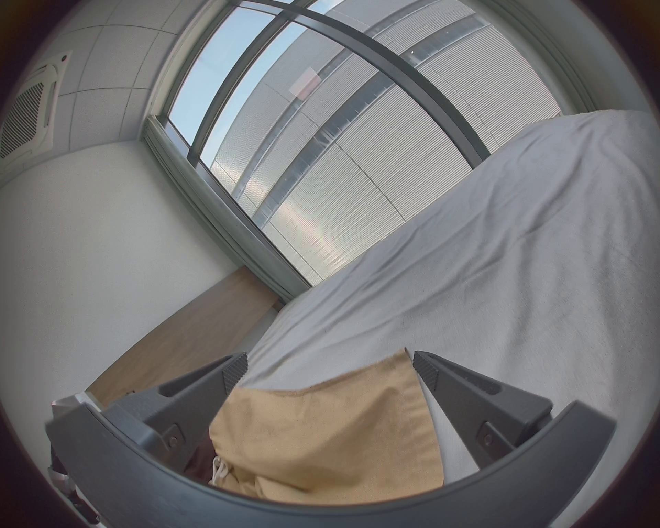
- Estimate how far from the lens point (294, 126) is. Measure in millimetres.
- approx. 956 mm
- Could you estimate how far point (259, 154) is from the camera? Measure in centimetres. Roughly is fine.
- approx. 110 cm
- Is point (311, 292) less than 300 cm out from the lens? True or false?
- true
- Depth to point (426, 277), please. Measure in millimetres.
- approx. 343 mm
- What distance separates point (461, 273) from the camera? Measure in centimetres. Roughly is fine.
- approx. 27 cm
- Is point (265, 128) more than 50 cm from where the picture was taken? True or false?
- true
